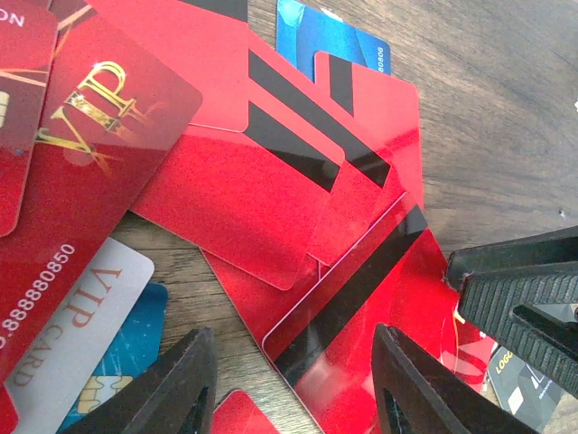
Which sideways direction, as seen in the image, moves the gripper away from the red credit card at (29, 26)?
A) right B) left
A) right
left or right: which way does the red credit card at (29, 26) go to reach the blue card at (308, 32)?
A) right B) left
A) right
depth check: moving the red credit card at (29, 26) to the blue card at (308, 32), does it go closer to the camera or farther from it?
A) closer B) farther
B) farther
Should the gripper be moved down or up in the picture so that it moves away from the blue card at (308, 32)?
A) up B) down
B) down
